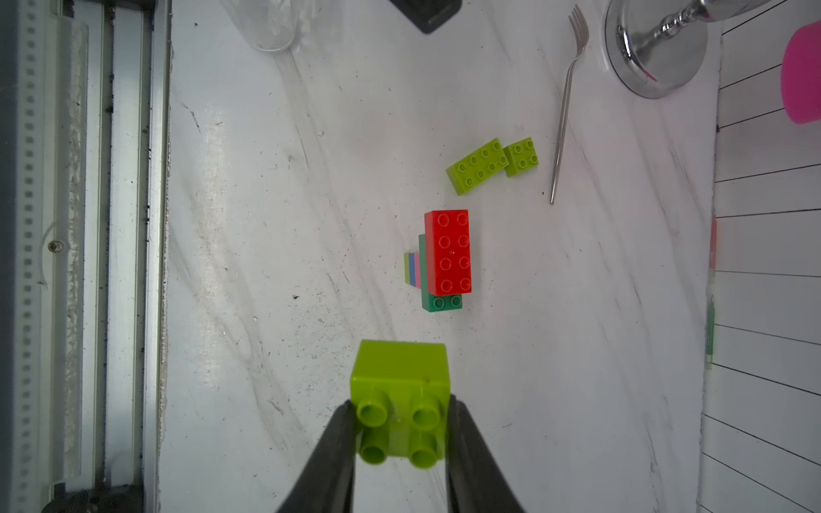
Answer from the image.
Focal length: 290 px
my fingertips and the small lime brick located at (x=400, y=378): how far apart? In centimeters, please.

Estimated at 1.6 cm.

